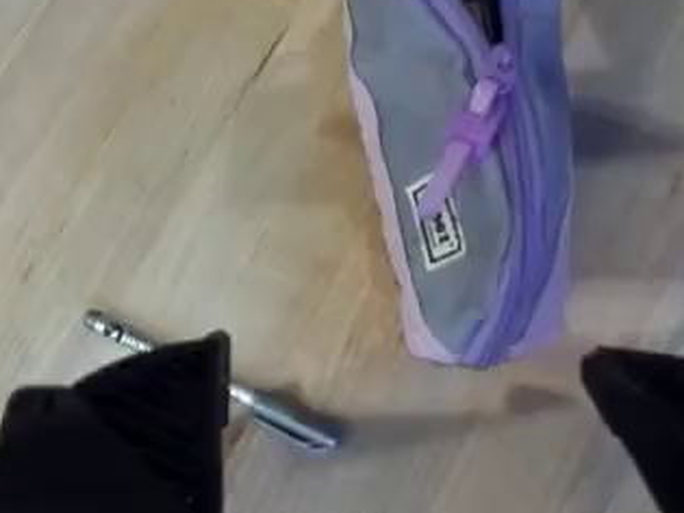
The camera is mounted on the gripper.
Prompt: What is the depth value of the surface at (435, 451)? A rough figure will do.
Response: About 37 cm from the camera.

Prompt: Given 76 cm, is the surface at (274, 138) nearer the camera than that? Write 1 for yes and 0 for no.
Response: 1

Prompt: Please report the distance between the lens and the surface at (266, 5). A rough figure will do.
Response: Close to 44 cm.

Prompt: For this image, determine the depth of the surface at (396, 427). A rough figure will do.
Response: I'd estimate 37 cm.

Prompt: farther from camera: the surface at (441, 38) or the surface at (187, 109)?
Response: The surface at (187, 109).

